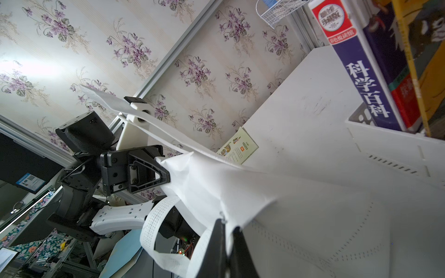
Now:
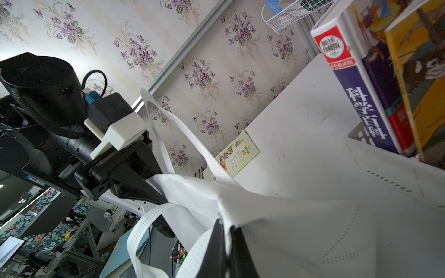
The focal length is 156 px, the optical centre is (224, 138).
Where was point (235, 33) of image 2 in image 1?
[230, 30]
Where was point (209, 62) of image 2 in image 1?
[205, 59]
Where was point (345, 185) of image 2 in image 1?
[347, 172]
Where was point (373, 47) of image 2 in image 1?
[374, 16]
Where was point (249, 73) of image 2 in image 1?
[245, 69]
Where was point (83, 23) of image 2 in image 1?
[74, 21]
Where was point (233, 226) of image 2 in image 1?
moved
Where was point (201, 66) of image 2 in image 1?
[197, 63]
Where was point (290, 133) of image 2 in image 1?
[289, 126]
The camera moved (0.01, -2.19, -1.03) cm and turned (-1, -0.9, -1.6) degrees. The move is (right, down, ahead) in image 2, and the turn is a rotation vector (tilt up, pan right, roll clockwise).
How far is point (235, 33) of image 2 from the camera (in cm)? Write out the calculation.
Match in image 1: (230, 30)
Lens distortion: small, but non-square pixels can throw off triangulation
Depth by eye ≈ 62.0 cm
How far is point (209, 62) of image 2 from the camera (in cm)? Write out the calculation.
Match in image 1: (205, 59)
Lens distortion: small, but non-square pixels can throw off triangulation
Depth by eye ≈ 63.8 cm
